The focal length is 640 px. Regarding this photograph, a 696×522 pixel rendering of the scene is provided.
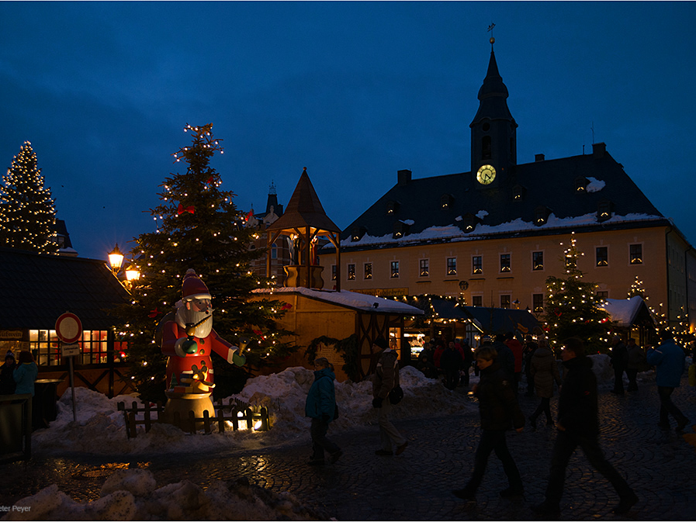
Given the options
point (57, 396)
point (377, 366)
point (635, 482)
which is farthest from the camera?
point (57, 396)

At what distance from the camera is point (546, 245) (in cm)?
4467

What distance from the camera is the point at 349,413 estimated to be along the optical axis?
12987 mm

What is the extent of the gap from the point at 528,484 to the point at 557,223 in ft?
128

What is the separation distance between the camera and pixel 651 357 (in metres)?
11.4

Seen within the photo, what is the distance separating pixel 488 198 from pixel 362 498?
44.1m

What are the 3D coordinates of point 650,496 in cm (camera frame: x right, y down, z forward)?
(336, 262, 713)

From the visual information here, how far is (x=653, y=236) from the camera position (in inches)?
1630

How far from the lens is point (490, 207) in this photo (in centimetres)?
4853

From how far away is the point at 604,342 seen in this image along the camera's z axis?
27922 mm

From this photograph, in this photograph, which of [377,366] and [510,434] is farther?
[510,434]

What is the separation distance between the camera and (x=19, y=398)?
30.2 ft

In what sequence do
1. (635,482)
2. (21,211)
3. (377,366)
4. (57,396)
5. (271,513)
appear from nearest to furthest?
(271,513) → (635,482) → (377,366) → (57,396) → (21,211)

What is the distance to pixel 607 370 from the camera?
75.6ft

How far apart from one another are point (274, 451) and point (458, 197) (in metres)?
42.8

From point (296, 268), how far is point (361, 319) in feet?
10.6

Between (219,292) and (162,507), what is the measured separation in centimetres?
1021

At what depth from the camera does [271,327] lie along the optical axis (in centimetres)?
1678

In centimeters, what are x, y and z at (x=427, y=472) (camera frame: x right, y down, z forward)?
(105, 279, 842)

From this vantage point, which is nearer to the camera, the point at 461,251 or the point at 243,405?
the point at 243,405

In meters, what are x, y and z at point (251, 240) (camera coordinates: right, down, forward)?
(-2.43, -0.53, 16.02)

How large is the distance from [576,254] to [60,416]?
25.1 meters
